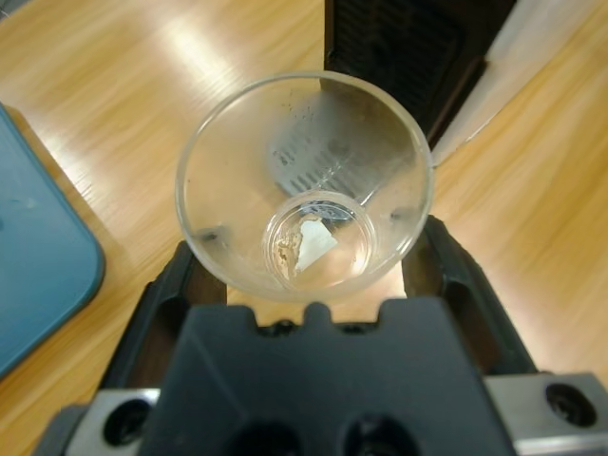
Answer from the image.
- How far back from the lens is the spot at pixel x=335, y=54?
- 16.5 cm
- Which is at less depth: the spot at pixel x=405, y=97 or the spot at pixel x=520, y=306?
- The spot at pixel x=405, y=97
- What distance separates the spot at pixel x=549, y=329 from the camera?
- 18.7 cm
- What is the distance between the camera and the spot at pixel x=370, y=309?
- 19.3 cm
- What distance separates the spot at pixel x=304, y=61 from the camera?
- 24.6 cm
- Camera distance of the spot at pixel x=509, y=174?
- 21.6 cm
